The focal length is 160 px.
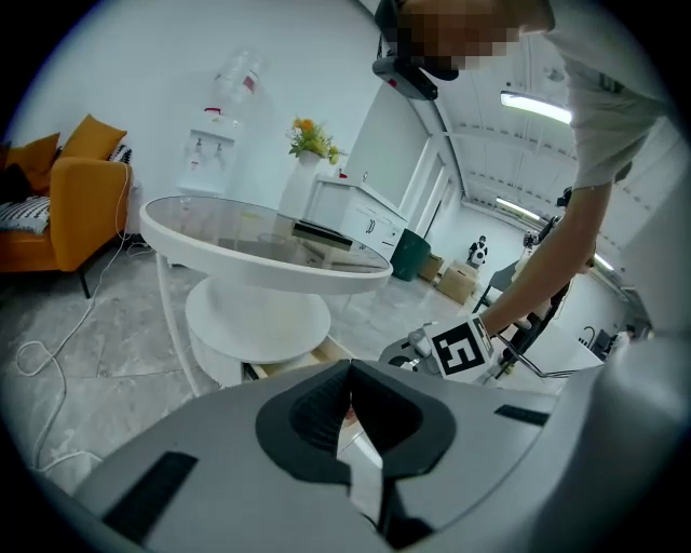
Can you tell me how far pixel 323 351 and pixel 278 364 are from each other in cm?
15.3

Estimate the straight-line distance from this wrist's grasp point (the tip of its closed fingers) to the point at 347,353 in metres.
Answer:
0.38

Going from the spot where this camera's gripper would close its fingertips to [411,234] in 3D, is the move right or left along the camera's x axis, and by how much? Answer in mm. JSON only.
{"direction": "right", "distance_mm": 775}

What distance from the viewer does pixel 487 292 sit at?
1.07 meters

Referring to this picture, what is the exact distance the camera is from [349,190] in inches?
43.50

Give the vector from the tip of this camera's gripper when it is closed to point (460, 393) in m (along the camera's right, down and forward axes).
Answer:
(0.042, 0.000, -0.053)

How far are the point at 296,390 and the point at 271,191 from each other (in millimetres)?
1425

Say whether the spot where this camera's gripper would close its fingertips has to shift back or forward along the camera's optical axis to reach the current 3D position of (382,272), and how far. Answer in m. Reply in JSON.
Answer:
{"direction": "forward", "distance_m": 0.165}

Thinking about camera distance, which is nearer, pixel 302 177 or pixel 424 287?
pixel 302 177

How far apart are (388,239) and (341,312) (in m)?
1.07

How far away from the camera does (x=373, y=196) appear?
1190mm

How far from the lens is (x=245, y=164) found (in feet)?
2.96

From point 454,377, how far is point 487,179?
4902 mm

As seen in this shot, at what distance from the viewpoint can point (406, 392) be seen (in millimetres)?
62

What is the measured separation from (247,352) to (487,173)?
4.93m

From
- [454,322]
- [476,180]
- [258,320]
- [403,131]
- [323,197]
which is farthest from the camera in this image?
[476,180]

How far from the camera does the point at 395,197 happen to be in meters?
2.42

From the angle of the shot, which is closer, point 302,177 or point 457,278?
point 302,177

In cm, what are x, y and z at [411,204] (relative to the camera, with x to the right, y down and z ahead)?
(105.8, -126.9, 259.5)

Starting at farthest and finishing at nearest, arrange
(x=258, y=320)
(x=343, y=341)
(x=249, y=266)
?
1. (x=343, y=341)
2. (x=258, y=320)
3. (x=249, y=266)

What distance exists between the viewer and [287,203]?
0.51 metres

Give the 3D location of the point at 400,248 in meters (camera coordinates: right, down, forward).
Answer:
(0.686, -0.404, 2.201)

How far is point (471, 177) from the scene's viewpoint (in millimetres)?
3153

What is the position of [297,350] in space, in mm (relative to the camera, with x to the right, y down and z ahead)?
(-125, 171, 358)

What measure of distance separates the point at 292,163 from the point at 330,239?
3.842ft

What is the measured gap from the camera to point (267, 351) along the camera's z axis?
1.052ft

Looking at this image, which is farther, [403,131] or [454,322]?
[403,131]
